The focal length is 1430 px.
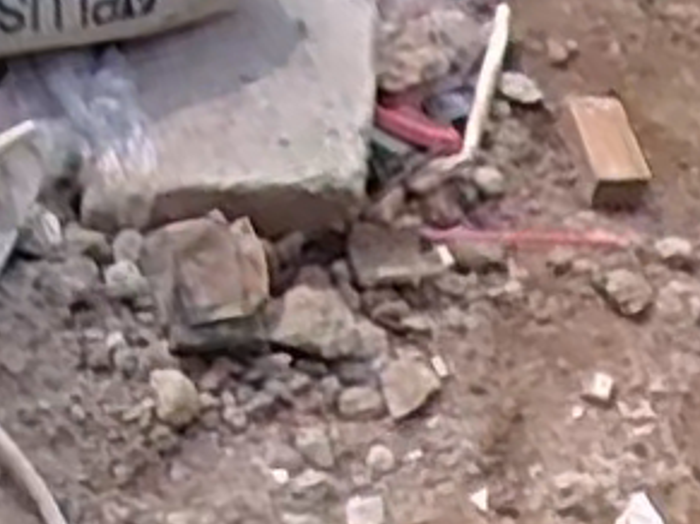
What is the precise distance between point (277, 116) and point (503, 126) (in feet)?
0.923

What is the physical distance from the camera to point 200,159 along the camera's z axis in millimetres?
993

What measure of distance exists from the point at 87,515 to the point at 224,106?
312mm

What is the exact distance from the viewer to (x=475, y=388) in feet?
3.393

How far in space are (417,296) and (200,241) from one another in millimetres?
174

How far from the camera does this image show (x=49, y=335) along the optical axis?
35.58 inches

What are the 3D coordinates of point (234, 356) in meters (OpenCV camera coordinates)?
(-0.078, 0.064, 0.969)

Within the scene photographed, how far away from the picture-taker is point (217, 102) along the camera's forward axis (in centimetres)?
102.3

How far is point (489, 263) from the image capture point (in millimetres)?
1127

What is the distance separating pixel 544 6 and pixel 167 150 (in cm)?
52.6

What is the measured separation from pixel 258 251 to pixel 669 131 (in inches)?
19.19

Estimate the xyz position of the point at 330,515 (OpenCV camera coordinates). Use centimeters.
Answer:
(-1.3, 16.7, 94.2)

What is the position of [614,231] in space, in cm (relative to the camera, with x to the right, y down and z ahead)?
(22.0, -2.5, 118.1)

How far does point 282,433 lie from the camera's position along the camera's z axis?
96.5 cm

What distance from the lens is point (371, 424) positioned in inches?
38.96

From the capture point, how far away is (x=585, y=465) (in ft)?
3.317

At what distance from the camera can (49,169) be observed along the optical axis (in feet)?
3.139

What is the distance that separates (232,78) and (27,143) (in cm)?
17.5
